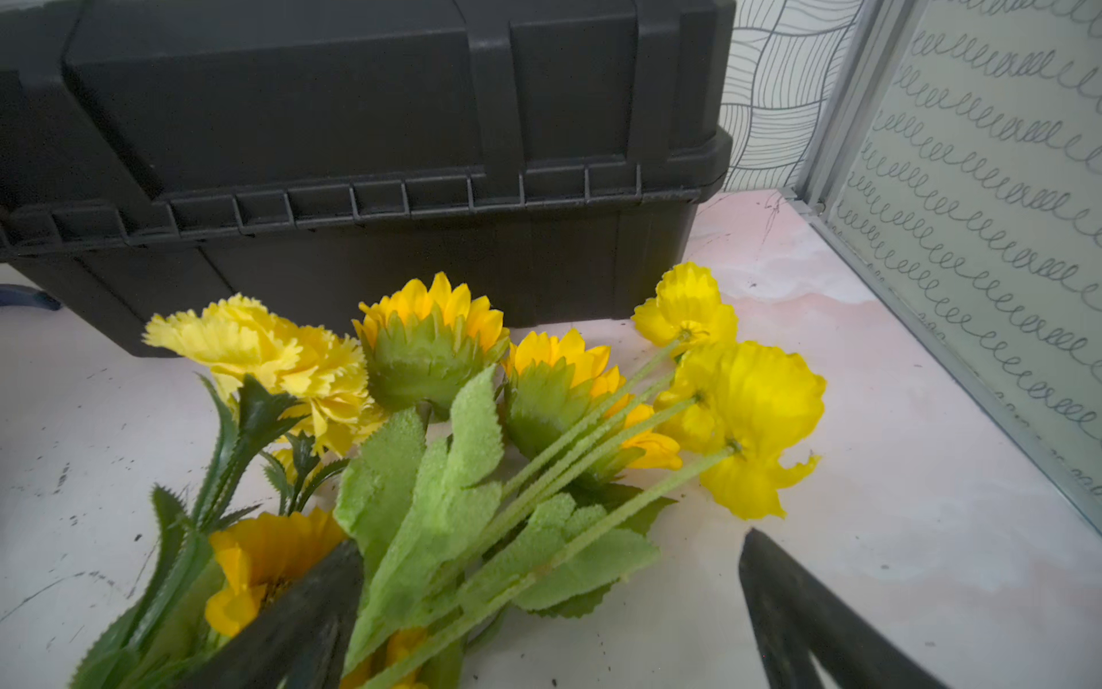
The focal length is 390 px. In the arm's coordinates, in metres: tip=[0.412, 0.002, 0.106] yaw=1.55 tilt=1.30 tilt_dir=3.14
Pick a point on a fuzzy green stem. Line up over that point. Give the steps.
Fuzzy green stem: pixel (648, 498)
Where the gripper would land: (557, 648)
Offset right in the picture: about 0.033 m
Offset up in the picture: about 0.027 m
Picture right, in the arm's axes = (cos(yaw), sin(yaw)) = (cos(1.55), sin(1.55)) = (0.021, 1.000)
Picture up, in the arm's axes = (-sin(yaw), cos(yaw)) = (-1.000, 0.021)
Move = offset right * picture right + offset up * picture up = 0.033 * (0.021, 1.000) + 0.027 * (-1.000, 0.021) = (-0.026, 0.034) m
Goal = tip + move = (0.412, 0.002) + (-0.026, 0.034) = (0.386, 0.036) m
Length of the move = sqrt((-0.026)^2 + 0.034^2) = 0.043 m
Lined up before the move (within 0.02 m)? 0.043 >= 0.02, so no
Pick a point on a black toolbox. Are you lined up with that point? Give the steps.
Black toolbox: pixel (300, 154)
Where the gripper would land: (557, 648)
Offset right in the picture: about -0.118 m
Offset up in the picture: about 0.154 m
Picture right, in the arm's axes = (cos(yaw), sin(yaw)) = (cos(1.55), sin(1.55)) = (0.021, 1.000)
Picture up, in the arm's axes = (-sin(yaw), cos(yaw)) = (-1.000, 0.021)
Move = offset right * picture right + offset up * picture up = -0.118 * (0.021, 1.000) + 0.154 * (-1.000, 0.021) = (-0.156, -0.115) m
Goal = tip + move = (0.412, 0.002) + (-0.156, -0.115) = (0.256, -0.113) m
Length of the move = sqrt((-0.156)^2 + (-0.115)^2) = 0.194 m
Lined up (within 0.02 m)? 0.194 >= 0.02, so no
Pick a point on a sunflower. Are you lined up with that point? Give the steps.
Sunflower: pixel (434, 336)
Where the gripper would land: (557, 648)
Offset right in the picture: about -0.056 m
Offset up in the picture: about 0.098 m
Picture right, in the arm's axes = (cos(yaw), sin(yaw)) = (cos(1.55), sin(1.55)) = (0.021, 1.000)
Picture up, in the arm's axes = (-sin(yaw), cos(yaw)) = (-1.000, 0.021)
Move = offset right * picture right + offset up * picture up = -0.056 * (0.021, 1.000) + 0.098 * (-1.000, 0.021) = (-0.099, -0.054) m
Goal = tip + move = (0.412, 0.002) + (-0.099, -0.054) = (0.313, -0.052) m
Length of the move = sqrt((-0.099)^2 + (-0.054)^2) = 0.113 m
Lined up (within 0.02 m)? 0.113 >= 0.02, so no
